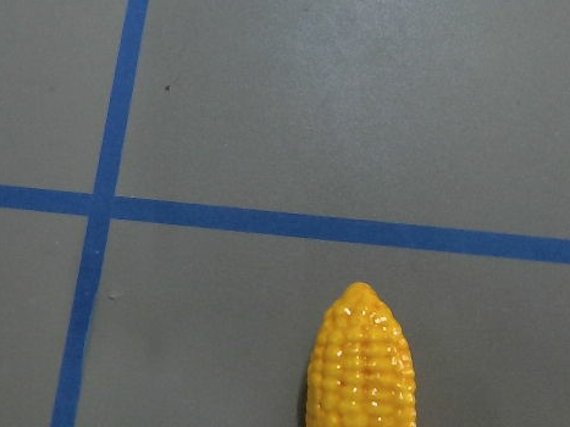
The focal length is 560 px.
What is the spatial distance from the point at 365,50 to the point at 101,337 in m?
0.17

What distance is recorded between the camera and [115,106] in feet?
0.81

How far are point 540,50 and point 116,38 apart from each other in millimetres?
191

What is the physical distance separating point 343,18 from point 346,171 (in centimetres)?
7.2

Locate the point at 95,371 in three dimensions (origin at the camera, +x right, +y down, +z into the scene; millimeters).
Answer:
(-77, 65, 230)

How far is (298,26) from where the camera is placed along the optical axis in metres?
0.25

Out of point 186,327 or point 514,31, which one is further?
point 514,31

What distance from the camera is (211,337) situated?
232 millimetres

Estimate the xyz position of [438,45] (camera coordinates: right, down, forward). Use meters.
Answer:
(0.069, -0.075, 0.253)

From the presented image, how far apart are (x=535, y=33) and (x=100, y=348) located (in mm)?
233

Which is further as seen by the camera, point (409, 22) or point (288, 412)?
point (409, 22)

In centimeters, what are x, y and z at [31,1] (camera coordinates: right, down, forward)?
(-12.1, -10.1, 25.6)

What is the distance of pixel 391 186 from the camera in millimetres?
243

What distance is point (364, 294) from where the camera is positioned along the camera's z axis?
21.2cm

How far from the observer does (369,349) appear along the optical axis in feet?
0.66

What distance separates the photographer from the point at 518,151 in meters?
0.24

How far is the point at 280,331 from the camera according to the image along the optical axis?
9.14 inches

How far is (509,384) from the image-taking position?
230 millimetres

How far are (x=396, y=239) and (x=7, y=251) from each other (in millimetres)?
165

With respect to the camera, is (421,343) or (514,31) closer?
(421,343)

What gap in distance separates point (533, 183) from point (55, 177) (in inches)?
8.09
